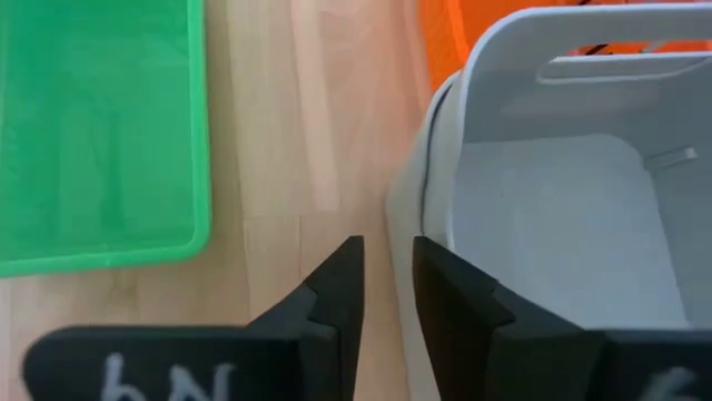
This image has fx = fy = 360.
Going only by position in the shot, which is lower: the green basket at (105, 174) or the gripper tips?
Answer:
the gripper tips
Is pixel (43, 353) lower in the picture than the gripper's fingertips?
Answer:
yes
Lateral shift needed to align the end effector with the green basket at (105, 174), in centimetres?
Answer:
left 11.9 cm
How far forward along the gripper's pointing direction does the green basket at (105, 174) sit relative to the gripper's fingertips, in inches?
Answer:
2.1 in
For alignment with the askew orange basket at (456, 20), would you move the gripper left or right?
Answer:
right
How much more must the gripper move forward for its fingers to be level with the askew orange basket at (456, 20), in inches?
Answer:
3.1 in
